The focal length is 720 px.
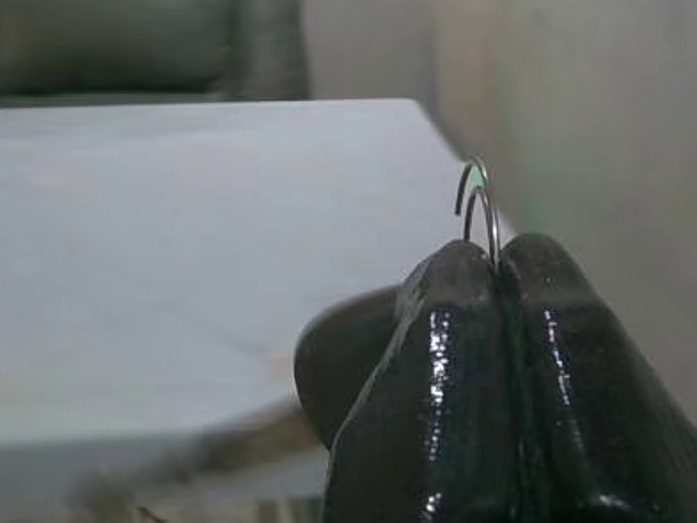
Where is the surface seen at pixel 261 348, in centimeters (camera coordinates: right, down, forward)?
(-4.1, 4.2, 35.9)

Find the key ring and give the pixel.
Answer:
[476, 204]

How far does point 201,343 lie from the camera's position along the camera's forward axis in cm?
36.8

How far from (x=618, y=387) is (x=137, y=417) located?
27.1 centimetres

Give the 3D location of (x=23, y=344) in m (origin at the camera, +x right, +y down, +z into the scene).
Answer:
(-0.158, 0.040, 0.376)

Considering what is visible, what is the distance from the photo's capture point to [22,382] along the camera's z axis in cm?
34.0

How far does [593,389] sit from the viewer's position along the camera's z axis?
0.207 feet

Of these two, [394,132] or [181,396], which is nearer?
[181,396]

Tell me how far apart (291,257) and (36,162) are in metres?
0.473

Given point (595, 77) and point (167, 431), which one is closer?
point (167, 431)

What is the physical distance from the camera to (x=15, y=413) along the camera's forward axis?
0.316 metres

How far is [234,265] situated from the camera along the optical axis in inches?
18.21

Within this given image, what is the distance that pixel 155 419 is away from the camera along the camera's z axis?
0.303 metres

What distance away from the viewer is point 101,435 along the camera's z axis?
0.296 meters

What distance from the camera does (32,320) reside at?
15.81 inches

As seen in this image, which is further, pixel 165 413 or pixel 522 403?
pixel 165 413

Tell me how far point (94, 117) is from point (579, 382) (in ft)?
3.081

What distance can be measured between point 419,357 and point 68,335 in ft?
1.137
